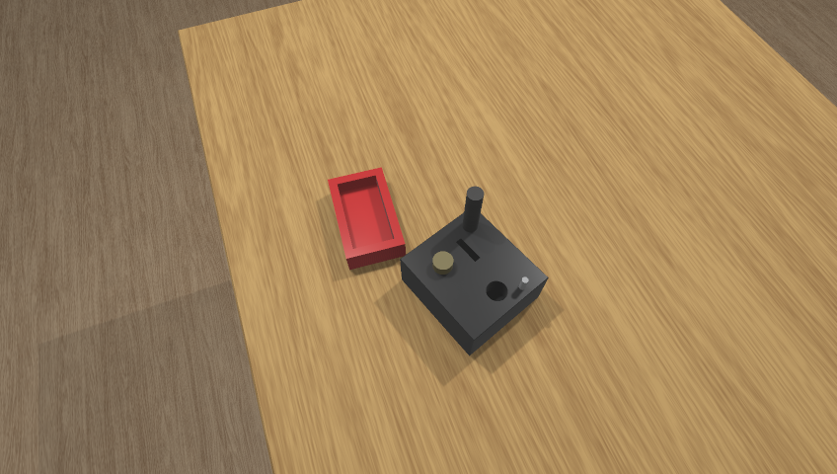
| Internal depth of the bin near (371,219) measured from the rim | 0.016 m |
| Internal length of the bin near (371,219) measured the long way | 0.079 m |
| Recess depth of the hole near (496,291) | 0.020 m |
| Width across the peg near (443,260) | 0.018 m |
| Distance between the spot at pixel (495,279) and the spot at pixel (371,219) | 0.149 m |
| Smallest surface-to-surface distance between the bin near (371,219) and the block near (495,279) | 0.018 m |
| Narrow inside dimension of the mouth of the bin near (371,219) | 0.041 m |
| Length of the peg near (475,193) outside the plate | 0.053 m |
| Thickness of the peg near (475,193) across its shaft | 0.015 m |
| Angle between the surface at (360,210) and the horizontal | 0 degrees |
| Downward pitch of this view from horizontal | 61 degrees |
